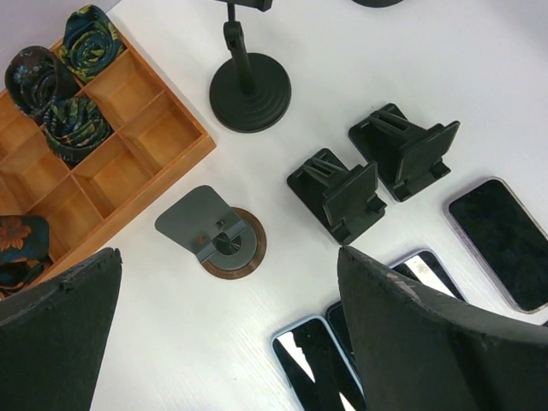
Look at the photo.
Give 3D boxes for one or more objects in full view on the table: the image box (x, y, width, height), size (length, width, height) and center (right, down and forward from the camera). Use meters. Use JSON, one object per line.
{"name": "gray metal phone stand", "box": [155, 186, 111, 93], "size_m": [0.086, 0.085, 0.140], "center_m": [-0.059, 0.038, 0.413]}

